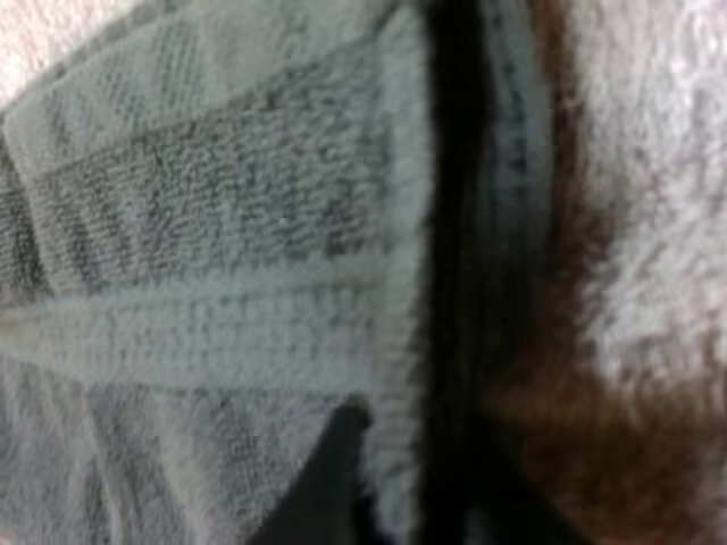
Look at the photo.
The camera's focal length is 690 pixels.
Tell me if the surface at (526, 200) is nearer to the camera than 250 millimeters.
Yes
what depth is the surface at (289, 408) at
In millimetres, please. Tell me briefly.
143 millimeters, roughly.
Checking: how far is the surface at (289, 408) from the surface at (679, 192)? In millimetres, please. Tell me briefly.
Approximately 88 millimeters.
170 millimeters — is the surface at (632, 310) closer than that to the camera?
Yes
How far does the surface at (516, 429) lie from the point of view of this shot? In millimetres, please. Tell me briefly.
112 millimeters from the camera.
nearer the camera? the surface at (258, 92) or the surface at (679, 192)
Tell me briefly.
The surface at (679, 192), I think.
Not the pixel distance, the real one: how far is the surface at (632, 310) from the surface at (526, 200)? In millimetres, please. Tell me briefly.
~22 millimeters
